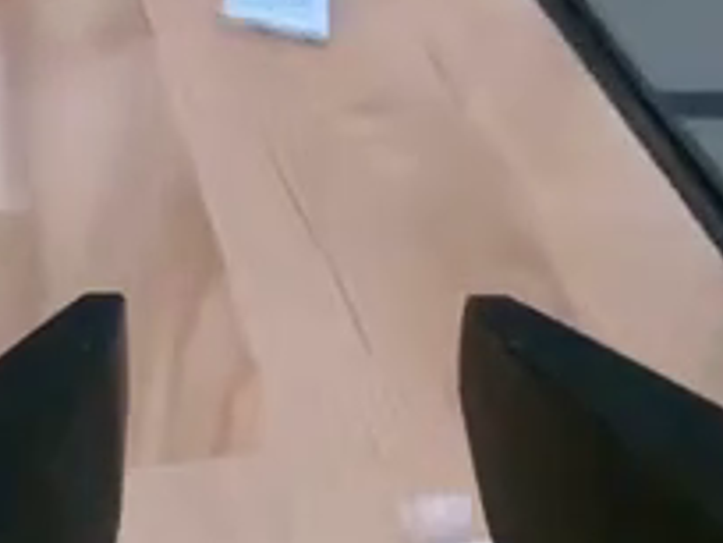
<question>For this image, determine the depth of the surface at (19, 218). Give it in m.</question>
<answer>Close to 0.29m.</answer>
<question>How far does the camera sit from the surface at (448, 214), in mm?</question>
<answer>That's 332mm.</answer>
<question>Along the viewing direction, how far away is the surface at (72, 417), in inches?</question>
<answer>Estimated at 3in.</answer>
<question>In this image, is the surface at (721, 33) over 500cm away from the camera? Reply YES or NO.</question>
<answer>NO</answer>
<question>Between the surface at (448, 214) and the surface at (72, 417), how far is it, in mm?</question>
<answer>Close to 257mm.</answer>
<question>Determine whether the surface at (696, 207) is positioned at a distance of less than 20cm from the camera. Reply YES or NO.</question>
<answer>NO</answer>
